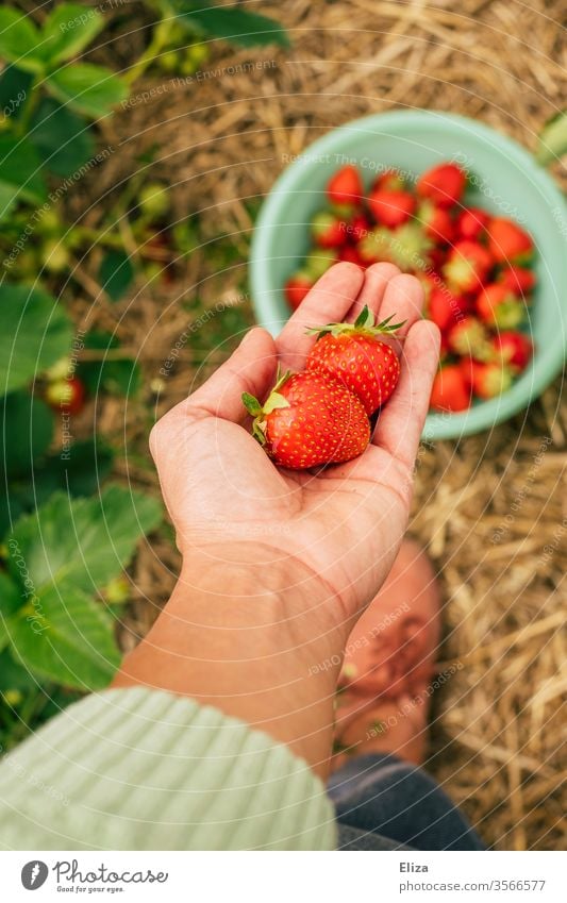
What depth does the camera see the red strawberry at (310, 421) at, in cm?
47.0 cm
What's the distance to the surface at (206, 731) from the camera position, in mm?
455 mm
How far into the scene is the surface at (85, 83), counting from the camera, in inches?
21.3 in
